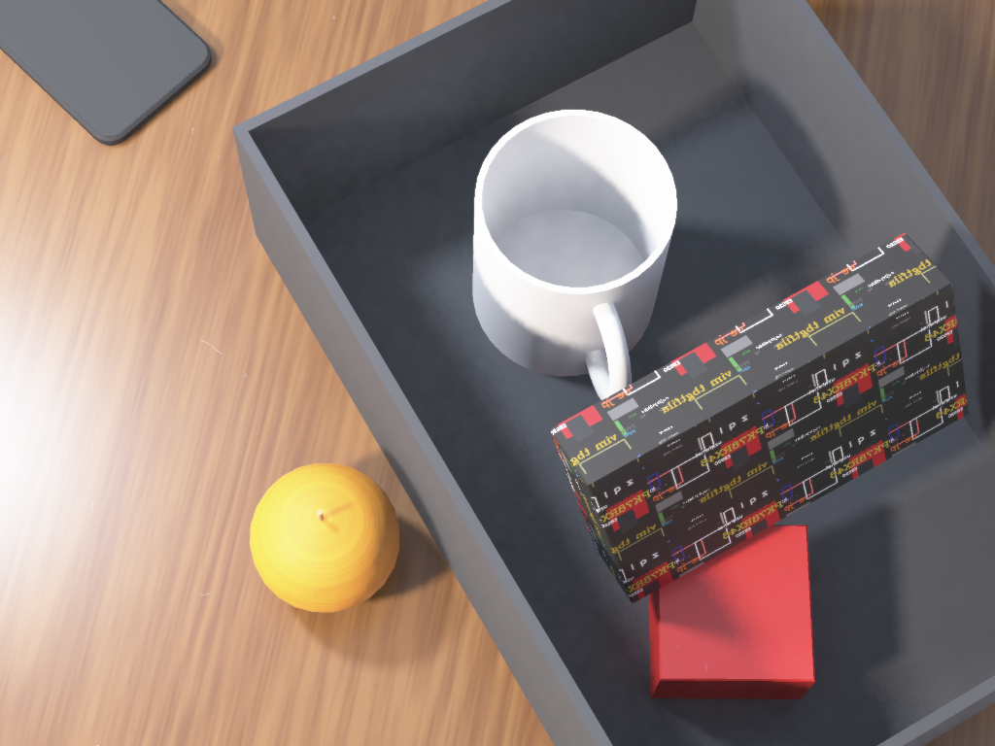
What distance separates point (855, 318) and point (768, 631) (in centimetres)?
15.3

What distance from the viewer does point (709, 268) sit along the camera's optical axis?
103.2 cm

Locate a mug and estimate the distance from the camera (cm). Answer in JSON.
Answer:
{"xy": [571, 233], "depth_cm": 103.3}

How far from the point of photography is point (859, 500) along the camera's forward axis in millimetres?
992

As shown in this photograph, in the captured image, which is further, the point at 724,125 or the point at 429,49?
the point at 724,125

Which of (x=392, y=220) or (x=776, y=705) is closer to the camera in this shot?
(x=776, y=705)

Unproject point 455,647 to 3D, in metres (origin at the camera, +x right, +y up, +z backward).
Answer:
(-0.020, -0.129, -0.967)

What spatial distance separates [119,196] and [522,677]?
1.056 ft

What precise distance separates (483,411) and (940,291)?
0.242 metres

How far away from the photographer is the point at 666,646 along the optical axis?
36.31 inches

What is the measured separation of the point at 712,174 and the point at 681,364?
202mm

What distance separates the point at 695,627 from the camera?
92.6 cm

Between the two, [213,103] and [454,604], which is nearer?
[454,604]

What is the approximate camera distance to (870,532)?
98.7 cm

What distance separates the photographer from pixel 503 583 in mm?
855

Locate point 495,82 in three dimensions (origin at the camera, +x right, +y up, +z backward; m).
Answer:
(-0.001, 0.143, -1.016)

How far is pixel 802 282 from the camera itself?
1.031m

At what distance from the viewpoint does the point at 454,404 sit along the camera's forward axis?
100.5 cm
